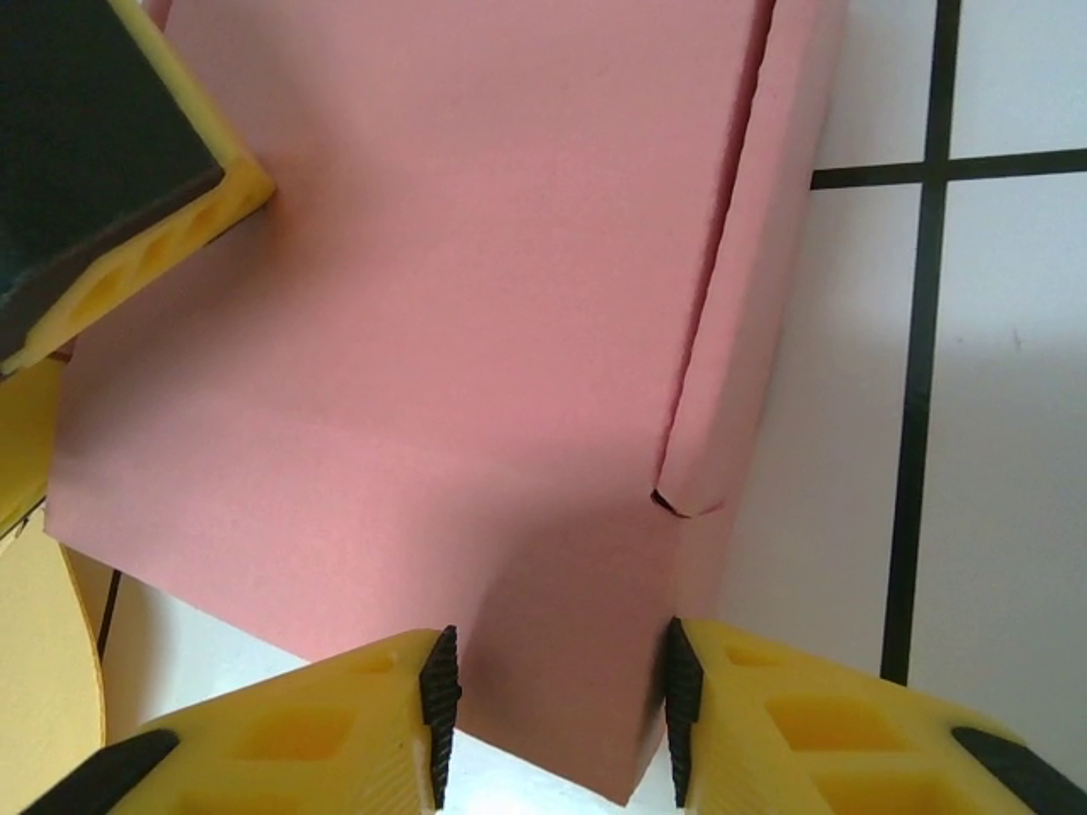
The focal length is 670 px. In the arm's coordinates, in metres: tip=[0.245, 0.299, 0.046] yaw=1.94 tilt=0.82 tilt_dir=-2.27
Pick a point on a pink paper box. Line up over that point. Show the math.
Pink paper box: at (410, 406)
Going straight down, the gripper lands at: (557, 662)
Error right in the image ≈ -0.023 m
Error up in the image ≈ 0.039 m
Image right, in the arm's axes = (cos(yaw), sin(yaw)) = (cos(1.94), sin(1.94)) = (-0.361, 0.933)
Image up, in the arm's axes = (-sin(yaw), cos(yaw)) = (-0.933, -0.361)
Move = error right × image right + error up × image up = -0.023 × (-0.361, 0.933) + 0.039 × (-0.933, -0.361) = (-0.028, -0.036) m
Goal = tip + move = (0.245, 0.299) + (-0.028, -0.036) = (0.217, 0.263) m
Distance to move = √((-0.028)² + (-0.036)²) = 0.046 m
Lined up before the move (within 0.02 m)? 0.046 ≥ 0.02, so no
